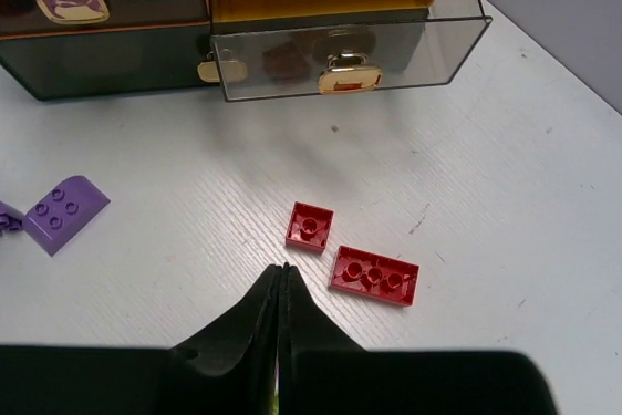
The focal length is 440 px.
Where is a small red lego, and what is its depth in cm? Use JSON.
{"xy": [384, 279], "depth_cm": 33.5}
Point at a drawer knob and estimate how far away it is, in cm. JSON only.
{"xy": [72, 2], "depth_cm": 26.9}
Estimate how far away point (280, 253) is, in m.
0.355
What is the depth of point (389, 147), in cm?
38.6
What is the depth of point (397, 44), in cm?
25.5
